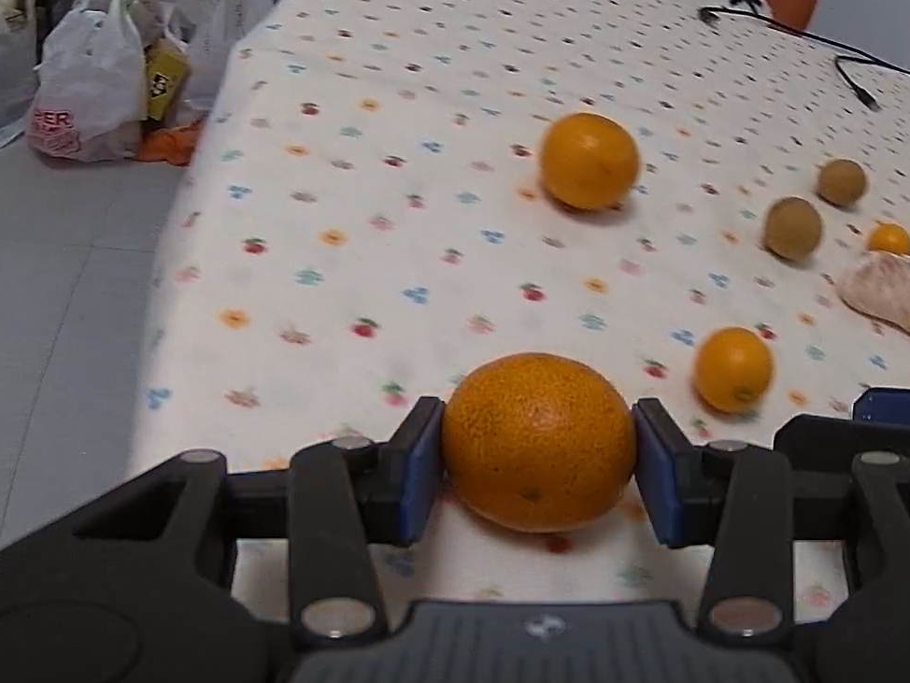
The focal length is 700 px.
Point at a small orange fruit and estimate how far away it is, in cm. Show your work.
Position in the image: (588, 154)
Opposite edges: (543, 140), (632, 184)
Size in pixels = √((632 − 543)² + (184 − 140)²) = 99 px
True size ≈ 3.7 cm
Depth = focal length × true size / size in pixels = 700 × 3.7 / 99 = 26.2 cm
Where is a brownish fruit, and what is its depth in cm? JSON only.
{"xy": [790, 230], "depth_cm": 27.9}
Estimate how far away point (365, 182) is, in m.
0.244
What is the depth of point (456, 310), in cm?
20.8
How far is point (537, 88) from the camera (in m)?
0.346
